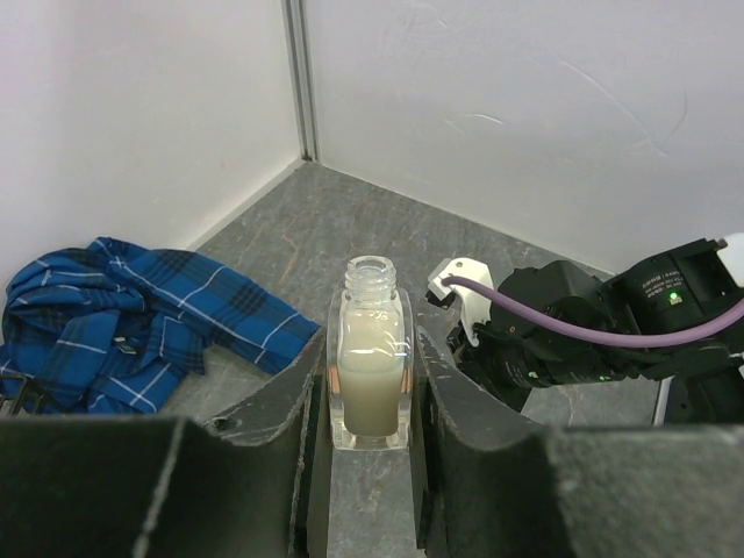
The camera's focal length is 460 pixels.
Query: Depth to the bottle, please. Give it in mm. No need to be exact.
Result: 108 millimetres
